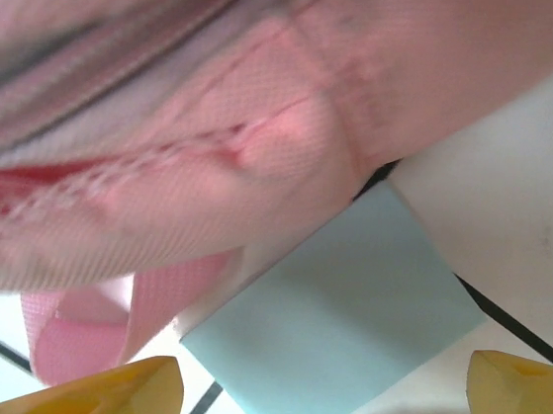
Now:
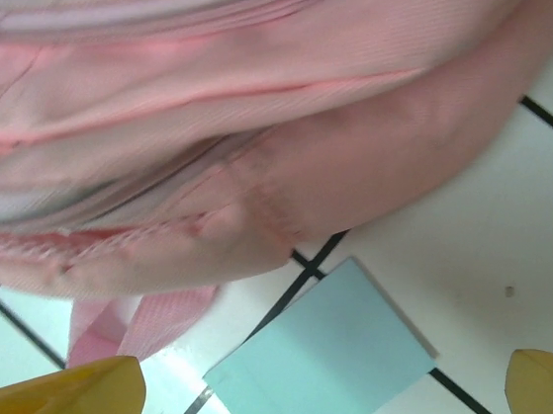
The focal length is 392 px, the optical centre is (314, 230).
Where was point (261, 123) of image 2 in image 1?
out of view
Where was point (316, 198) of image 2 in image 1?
[423, 92]
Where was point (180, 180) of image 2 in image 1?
[200, 52]
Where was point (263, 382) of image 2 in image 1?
[299, 358]
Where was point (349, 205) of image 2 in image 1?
[455, 106]
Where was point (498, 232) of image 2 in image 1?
out of view
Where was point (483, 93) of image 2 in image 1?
out of view
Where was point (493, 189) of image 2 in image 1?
out of view
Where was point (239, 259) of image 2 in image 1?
[306, 204]
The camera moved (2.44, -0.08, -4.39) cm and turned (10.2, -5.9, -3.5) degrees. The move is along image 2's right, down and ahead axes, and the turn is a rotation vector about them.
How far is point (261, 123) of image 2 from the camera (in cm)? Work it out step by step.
Match in image 1: out of view, so can't triangulate
Estimated depth ≈ 8.2 cm
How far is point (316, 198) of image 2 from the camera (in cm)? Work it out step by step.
Match in image 1: (423, 92)
Lens distortion: small
With the camera's turn undone = (423, 92) rotated by (-10.2, 5.9, 3.5) degrees = (468, 171)
Shift in x = 468 - 316 = 152 px
Pixels from centre = 468 - 314 = 154 px
Depth = (focal length * move right - pixels from centre * move ahead) / shift = (392 * 2.44 - 154 * (-4.39)) / 152 = (956.48 - (-676.06)) / 152 = 1632.54 / 152 = 10.7 cm
